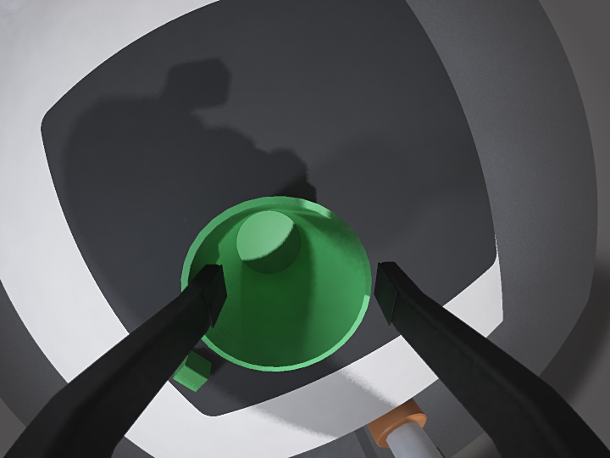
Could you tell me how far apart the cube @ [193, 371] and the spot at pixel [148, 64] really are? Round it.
28 cm.
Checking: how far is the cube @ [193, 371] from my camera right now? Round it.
18 cm.
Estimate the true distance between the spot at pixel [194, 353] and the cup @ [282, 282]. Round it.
12 cm.
